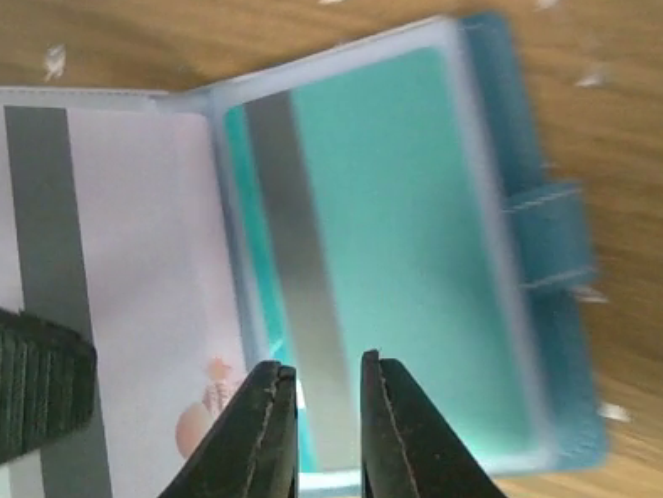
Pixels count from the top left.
Prompt: Let me know the depth of the teal card located at (408, 254). (in mm)
Response: 141 mm

Prompt: How far forward along the gripper's axis does the white card located at (147, 271) sit relative to the gripper's fingertips in mm?
Response: 38 mm

Prompt: What is the distance that the fingertips are from the flat dull-blue card holder located at (551, 271) in mm?
Response: 62 mm

